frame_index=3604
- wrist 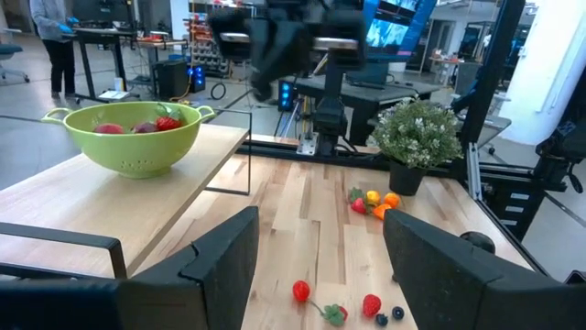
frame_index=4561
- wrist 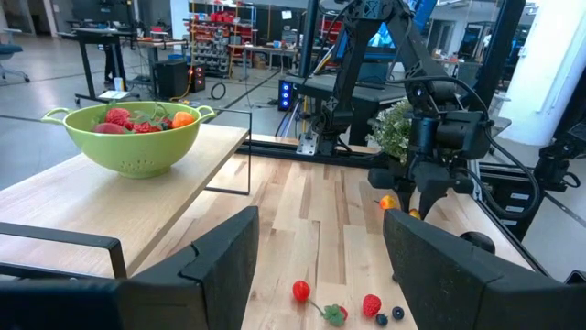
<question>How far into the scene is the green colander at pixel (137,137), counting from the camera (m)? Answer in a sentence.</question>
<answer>Measured from the camera, the green colander at pixel (137,137) is 0.31 m away.</answer>
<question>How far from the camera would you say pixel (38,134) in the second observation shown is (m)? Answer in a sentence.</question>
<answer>The estimated depth of pixel (38,134) in the second observation shown from the camera is 2.65 m.</answer>
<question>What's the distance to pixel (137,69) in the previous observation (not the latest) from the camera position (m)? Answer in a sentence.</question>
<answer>In camera coordinates, pixel (137,69) in the previous observation (not the latest) has a depth of 3.99 m.</answer>
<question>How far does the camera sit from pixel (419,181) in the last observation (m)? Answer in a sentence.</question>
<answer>The camera is separated from pixel (419,181) in the last observation by 0.49 m.</answer>
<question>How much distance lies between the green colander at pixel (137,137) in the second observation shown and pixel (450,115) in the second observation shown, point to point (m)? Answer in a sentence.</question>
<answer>The straight-line distance between the green colander at pixel (137,137) in the second observation shown and pixel (450,115) in the second observation shown is 0.44 m.</answer>
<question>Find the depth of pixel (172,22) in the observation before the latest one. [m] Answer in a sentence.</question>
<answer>Looking through the camera, pixel (172,22) in the observation before the latest one is about 4.00 m away.</answer>
